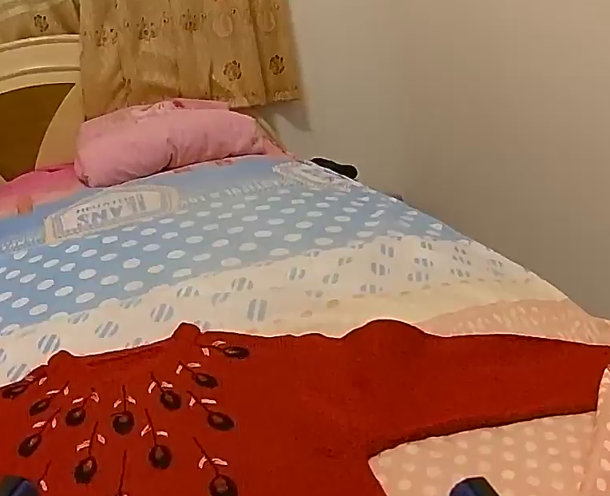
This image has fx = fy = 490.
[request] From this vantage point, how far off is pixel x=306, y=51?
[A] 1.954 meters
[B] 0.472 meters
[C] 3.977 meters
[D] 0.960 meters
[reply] [A]
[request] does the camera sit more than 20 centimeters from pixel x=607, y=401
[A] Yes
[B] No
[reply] [A]
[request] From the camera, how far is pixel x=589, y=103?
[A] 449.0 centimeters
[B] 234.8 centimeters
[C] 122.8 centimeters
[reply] [C]
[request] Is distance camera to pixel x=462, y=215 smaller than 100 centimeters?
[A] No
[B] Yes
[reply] [A]
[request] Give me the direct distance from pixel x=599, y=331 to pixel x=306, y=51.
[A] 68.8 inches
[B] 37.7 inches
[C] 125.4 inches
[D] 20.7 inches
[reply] [A]
